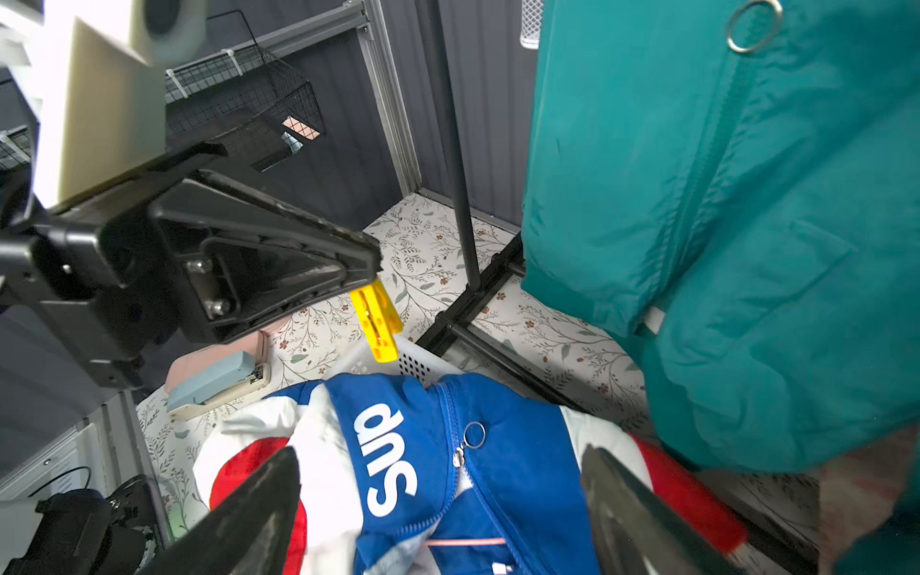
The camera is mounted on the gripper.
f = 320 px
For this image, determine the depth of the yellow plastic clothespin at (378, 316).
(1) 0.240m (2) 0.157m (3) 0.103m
2
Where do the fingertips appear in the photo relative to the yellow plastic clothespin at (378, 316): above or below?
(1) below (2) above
1
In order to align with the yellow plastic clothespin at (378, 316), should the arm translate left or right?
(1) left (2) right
1
